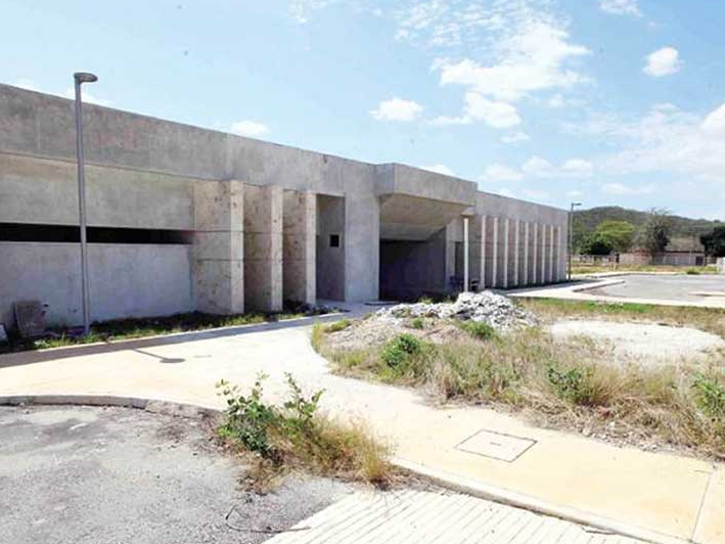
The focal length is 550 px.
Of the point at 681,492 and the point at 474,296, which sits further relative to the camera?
the point at 474,296

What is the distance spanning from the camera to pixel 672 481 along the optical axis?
15.0 ft

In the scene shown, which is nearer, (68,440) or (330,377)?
(68,440)

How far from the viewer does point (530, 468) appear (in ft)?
16.0

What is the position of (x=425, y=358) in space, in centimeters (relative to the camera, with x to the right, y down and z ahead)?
(101, 137, 872)

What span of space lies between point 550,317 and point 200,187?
1077 cm

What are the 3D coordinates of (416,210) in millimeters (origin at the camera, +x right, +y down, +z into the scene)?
(2288, -2600, 23177)

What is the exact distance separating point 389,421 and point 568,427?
1.97 meters

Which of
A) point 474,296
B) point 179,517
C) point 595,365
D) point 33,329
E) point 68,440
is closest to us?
point 179,517

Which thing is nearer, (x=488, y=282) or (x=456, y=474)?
(x=456, y=474)

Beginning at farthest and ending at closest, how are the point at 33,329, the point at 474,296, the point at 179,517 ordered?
the point at 474,296 → the point at 33,329 → the point at 179,517

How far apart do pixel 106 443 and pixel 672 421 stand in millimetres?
5918

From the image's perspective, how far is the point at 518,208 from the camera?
32.6 m

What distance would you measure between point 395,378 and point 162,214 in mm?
9641

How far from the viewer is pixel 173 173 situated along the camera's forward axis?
14.4 metres

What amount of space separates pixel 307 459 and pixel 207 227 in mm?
11579

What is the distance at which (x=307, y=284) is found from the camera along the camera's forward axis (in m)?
17.8

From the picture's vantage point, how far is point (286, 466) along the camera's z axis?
507cm

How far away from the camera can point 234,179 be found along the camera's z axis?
15.8 metres

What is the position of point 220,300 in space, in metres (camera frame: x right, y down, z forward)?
(-3.95, 0.79, 15.55)

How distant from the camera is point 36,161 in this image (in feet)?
40.8

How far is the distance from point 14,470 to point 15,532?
4.27 ft

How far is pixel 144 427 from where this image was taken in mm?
6342
